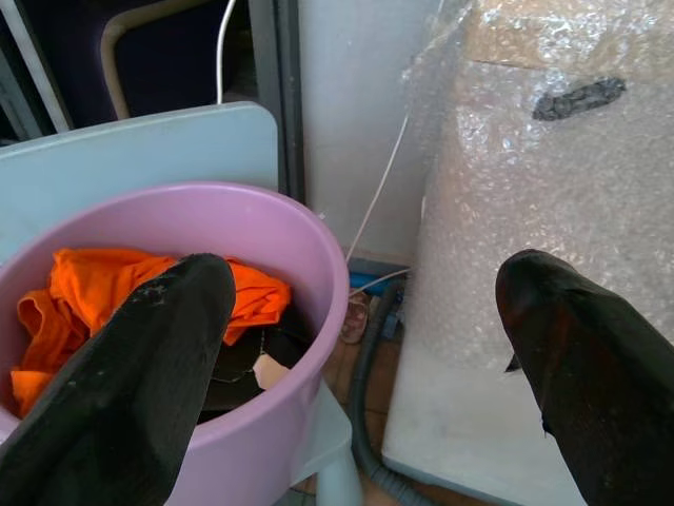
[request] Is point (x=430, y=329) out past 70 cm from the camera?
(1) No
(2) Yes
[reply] (1)
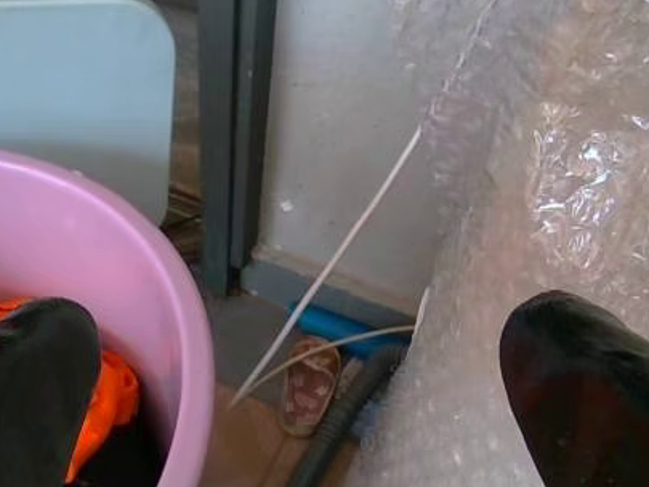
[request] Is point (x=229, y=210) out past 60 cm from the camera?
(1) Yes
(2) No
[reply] (1)
